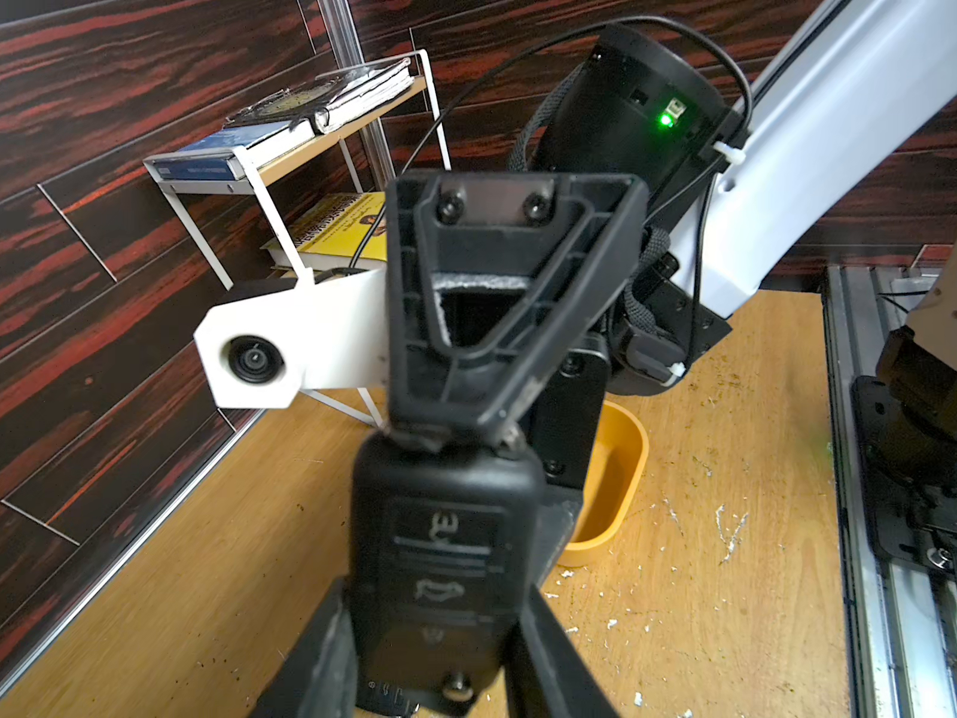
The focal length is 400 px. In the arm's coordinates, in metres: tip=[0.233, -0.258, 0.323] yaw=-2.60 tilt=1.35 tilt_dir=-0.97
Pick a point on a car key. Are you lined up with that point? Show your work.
Car key: pixel (442, 546)
Where the gripper would land if lowered straight down: (423, 590)
Error right in the picture ~ 0.011 m
Error up in the picture ~ -0.005 m (measured in the arm's xy plane; from this camera angle, the point appears above the landing spot)
Picture right, in the arm's axes = (cos(yaw), sin(yaw)) = (cos(-2.60), sin(-2.60)) = (-0.857, -0.516)
Picture up, in the arm's axes = (-sin(yaw), cos(yaw)) = (0.516, -0.857)
Move = error right * picture right + error up * picture up = 0.011 * (-0.857, -0.516) + (-0.005) * (0.516, -0.857) = (-0.012, -0.001) m
Goal = tip + move = (0.233, -0.258) + (-0.012, -0.001) = (0.221, -0.259) m
Length of the move = sqrt((-0.012)**2 + (-0.001)**2) = 0.012 m
Lined up (within 0.02 m)? 0.012 < 0.02, so yes
